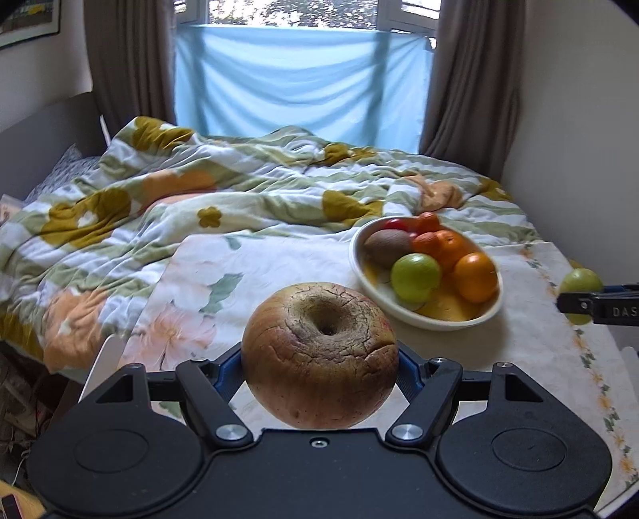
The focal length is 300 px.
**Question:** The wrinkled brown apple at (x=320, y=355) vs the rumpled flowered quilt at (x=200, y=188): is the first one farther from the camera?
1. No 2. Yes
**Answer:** 1. No

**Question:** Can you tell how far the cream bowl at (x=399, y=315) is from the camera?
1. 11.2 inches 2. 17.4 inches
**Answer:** 1. 11.2 inches

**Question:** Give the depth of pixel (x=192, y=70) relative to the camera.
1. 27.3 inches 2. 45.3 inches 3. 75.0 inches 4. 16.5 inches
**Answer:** 2. 45.3 inches

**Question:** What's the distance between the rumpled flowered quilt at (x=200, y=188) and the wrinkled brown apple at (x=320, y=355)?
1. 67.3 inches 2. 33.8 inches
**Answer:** 2. 33.8 inches

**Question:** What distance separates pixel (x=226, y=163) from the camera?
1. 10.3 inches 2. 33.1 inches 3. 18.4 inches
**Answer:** 2. 33.1 inches

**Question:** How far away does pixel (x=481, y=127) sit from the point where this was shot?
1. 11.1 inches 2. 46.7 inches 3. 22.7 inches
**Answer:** 2. 46.7 inches

